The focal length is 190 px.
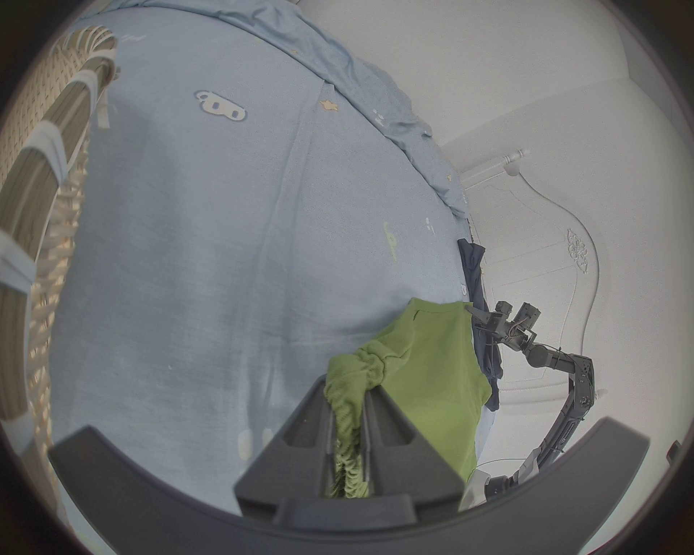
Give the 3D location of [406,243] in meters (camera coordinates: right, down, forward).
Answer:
(0.085, -0.050, 0.262)

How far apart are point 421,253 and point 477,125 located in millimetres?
1753

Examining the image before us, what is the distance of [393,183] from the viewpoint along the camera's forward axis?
0.986 ft

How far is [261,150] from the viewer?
4.95 inches

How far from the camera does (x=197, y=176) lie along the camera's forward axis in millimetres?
87

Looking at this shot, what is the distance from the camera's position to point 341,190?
0.18 m

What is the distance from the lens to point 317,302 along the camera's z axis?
12.9 cm

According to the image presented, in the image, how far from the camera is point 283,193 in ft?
0.43

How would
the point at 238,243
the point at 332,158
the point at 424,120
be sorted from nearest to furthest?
the point at 238,243 < the point at 332,158 < the point at 424,120

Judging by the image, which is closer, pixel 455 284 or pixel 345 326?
pixel 345 326

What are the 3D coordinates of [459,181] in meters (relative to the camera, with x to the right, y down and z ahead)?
(0.514, -0.440, 0.720)

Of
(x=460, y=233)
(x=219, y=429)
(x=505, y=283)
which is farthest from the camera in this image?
(x=505, y=283)

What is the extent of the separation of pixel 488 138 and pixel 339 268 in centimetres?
175.2

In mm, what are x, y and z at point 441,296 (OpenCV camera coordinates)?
(170, 34, 316)

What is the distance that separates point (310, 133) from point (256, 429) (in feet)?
0.85

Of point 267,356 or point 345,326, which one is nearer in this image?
point 267,356

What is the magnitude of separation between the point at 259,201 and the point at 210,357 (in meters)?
0.10

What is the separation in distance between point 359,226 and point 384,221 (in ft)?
0.20

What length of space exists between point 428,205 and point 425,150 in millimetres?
206

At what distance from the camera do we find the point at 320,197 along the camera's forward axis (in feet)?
0.52

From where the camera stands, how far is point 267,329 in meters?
0.10

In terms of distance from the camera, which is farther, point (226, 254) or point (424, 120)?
point (424, 120)

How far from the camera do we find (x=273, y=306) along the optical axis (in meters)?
0.10
